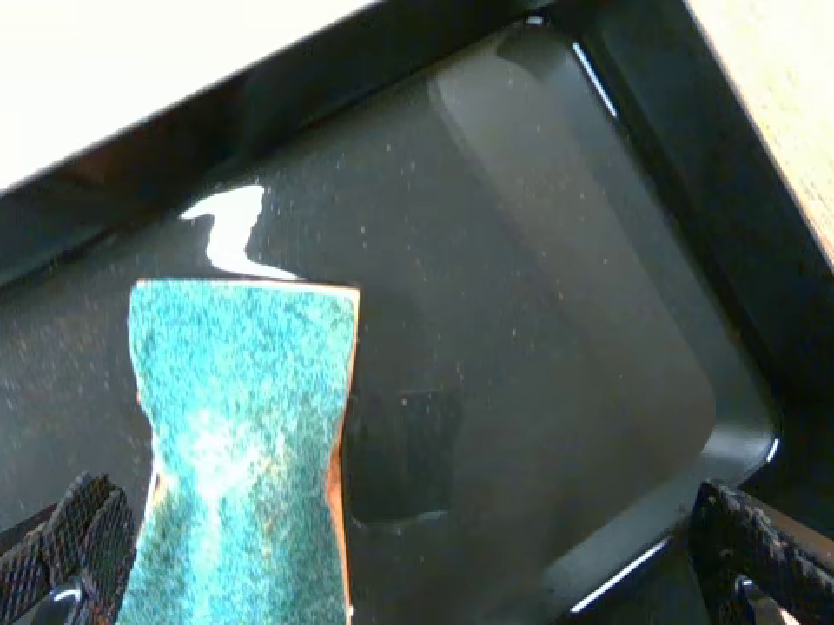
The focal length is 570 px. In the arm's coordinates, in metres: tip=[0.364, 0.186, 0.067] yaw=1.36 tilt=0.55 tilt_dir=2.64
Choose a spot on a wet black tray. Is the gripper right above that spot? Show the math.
Wet black tray: pixel (489, 158)
Spot straight below the gripper: (363, 443)
Gap right in the image ≈ 0.039 m
Gap up in the image ≈ 0.089 m
Image right, in the arm's axes = (cos(yaw), sin(yaw)) = (cos(1.36), sin(1.36)) = (0.209, 0.978)
Image up, in the arm's axes = (-sin(yaw), cos(yaw)) = (-0.978, 0.209)
Move = gap right × image right + gap up × image up = 0.039 × (0.209, 0.978) + 0.089 × (-0.978, 0.209) = (-0.079, 0.057) m
New position = tip + move = (0.364, 0.186) + (-0.079, 0.057) = (0.285, 0.243) m
Distance to move = √((-0.079)² + 0.057²) = 0.097 m
Lined up (within 0.02 m)? 0.097 ≥ 0.02, so no
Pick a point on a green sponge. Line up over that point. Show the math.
Green sponge: pixel (242, 346)
Spot straight below the gripper: (363, 443)
Gap right in the image ≈ -0.032 m
Gap up in the image ≈ 0.029 m
Image right, in the arm's axes = (cos(yaw), sin(yaw)) = (cos(1.36), sin(1.36)) = (0.209, 0.978)
Image up, in the arm's axes = (-sin(yaw), cos(yaw)) = (-0.978, 0.209)
Move = gap right × image right + gap up × image up = -0.032 × (0.209, 0.978) + 0.029 × (-0.978, 0.209) = (-0.035, -0.025) m
New position = tip + move = (0.364, 0.186) + (-0.035, -0.025) = (0.329, 0.161) m
Distance to move = √((-0.035)² + (-0.025)²) = 0.043 m
Lined up before moving (within 0.02 m)? 0.043 ≥ 0.02, so no
